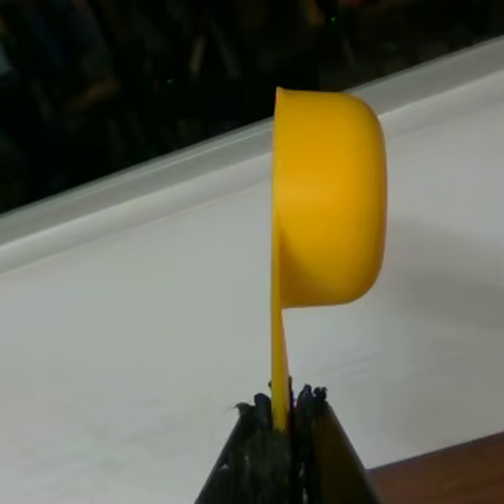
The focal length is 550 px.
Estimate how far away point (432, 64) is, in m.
0.411
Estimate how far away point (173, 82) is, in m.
1.462
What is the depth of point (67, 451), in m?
0.523
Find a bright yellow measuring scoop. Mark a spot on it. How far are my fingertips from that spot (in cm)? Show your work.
Where the fingertips would meet: pixel (274, 457), depth ≈ 9.5 cm
Bright yellow measuring scoop: pixel (327, 129), depth ≈ 11.2 cm
Forward = object depth − fingertip depth = 11.2 − 9.5 = 1.7 cm
Right of the fingertips ≈ 1.1 cm
Down from the fingertips ≈ -6.1 cm
Straight-line distance = √(forward² + right² + down²) = √(1.7² + 1.1² + (-6.1)²) = 6.4 cm
